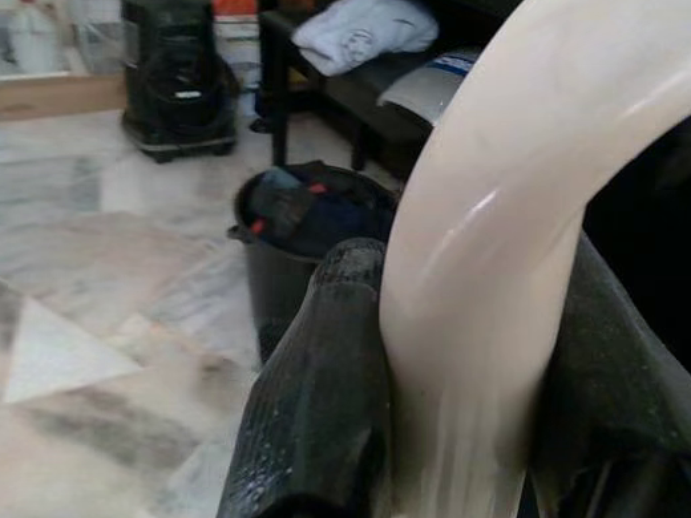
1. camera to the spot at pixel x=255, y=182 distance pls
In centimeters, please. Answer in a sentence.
The spot at pixel x=255, y=182 appears at a camera distance of 93.7 cm.
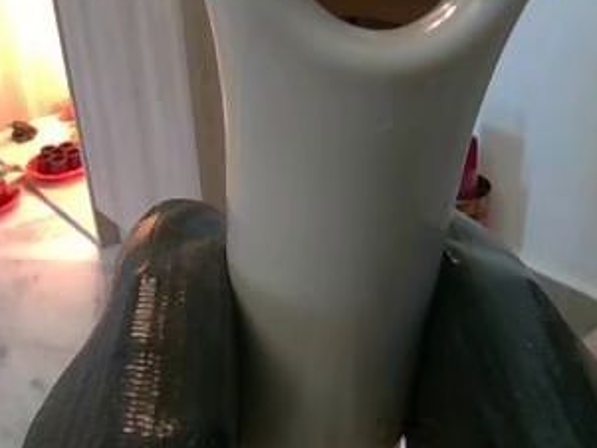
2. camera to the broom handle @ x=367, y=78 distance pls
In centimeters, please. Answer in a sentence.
The broom handle @ x=367, y=78 appears at a camera distance of 6.1 cm.
